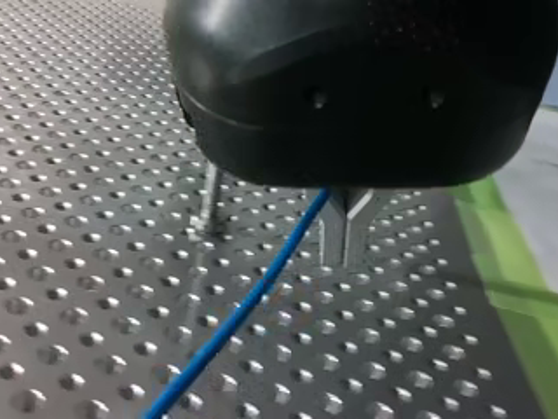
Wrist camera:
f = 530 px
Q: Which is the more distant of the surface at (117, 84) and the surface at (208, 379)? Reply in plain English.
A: The surface at (117, 84) is deeper.
